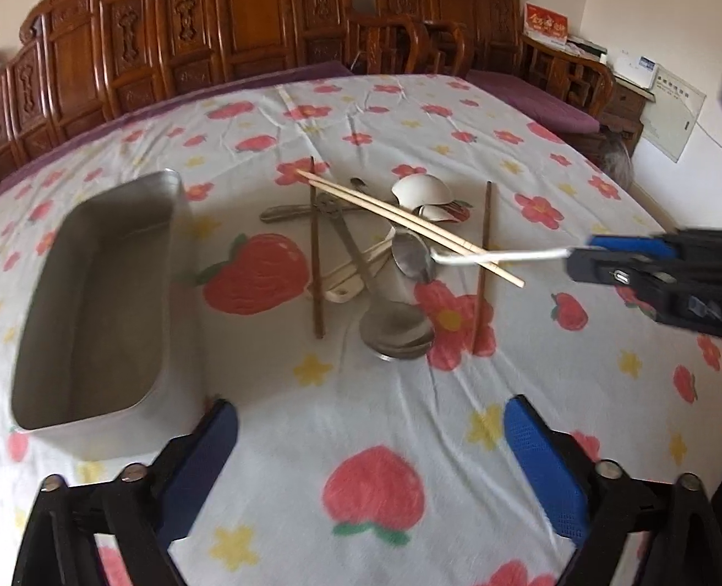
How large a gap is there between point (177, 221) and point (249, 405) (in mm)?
129

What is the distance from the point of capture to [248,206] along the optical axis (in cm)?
28.7

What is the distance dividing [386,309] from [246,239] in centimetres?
12.9

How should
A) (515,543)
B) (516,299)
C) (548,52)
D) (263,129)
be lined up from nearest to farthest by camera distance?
(515,543) < (516,299) < (263,129) < (548,52)

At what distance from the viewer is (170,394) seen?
132 mm

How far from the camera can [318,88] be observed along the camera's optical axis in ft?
1.700

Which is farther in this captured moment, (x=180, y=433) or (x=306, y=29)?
(x=306, y=29)

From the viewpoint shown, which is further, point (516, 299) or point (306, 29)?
point (306, 29)

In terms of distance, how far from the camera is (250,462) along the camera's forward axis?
0.503 feet

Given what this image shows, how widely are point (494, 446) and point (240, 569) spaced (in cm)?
14.9

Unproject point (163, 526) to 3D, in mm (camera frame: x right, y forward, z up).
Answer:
(-47, 55, -53)

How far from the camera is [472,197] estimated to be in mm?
306

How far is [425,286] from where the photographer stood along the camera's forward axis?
23.1cm

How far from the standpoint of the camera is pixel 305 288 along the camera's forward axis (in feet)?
0.746

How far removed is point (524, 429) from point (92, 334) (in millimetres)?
276

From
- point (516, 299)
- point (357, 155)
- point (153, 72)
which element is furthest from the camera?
point (153, 72)

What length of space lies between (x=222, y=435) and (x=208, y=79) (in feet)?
4.151

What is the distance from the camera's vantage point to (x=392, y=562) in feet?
0.402

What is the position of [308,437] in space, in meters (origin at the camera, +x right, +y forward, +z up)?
(-0.028, 0.164, -0.075)

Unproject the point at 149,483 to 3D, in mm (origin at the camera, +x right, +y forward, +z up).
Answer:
(-53, 62, -46)

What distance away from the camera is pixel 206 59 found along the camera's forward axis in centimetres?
88.5

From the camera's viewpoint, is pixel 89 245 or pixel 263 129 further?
pixel 263 129

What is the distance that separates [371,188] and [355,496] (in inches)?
10.06
